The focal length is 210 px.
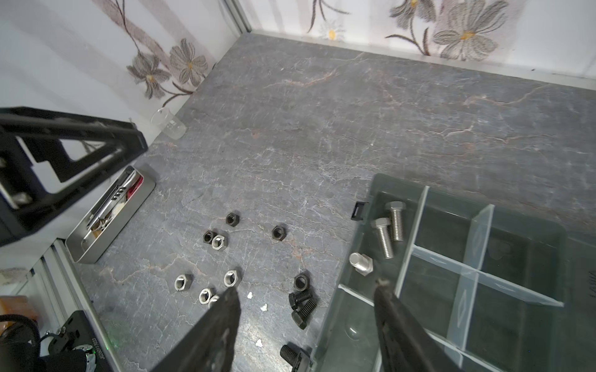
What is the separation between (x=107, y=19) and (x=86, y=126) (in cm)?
49.1

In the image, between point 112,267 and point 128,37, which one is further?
point 128,37

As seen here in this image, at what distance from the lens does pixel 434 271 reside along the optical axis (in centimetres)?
26.3

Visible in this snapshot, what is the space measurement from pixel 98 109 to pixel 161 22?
240mm

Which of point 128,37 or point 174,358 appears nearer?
point 174,358

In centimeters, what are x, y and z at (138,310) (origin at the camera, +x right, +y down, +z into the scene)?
(-28.7, 21.2, 36.6)

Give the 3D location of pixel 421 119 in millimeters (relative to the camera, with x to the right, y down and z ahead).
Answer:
(199, -96, 352)

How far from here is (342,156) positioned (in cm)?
36.7

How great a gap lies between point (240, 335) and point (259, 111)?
1.286 feet

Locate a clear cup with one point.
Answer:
(171,123)

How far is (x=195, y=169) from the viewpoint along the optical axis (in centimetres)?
46.1

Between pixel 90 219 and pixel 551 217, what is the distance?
795mm

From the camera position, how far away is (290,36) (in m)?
0.561

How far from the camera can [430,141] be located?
0.332 metres

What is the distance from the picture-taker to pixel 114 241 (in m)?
0.448

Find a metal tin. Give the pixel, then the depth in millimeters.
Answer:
[110,215], 450 millimeters

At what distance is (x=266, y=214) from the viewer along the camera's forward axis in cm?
36.6

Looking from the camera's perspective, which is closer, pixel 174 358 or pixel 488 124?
pixel 174 358

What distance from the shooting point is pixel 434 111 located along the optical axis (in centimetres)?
35.0
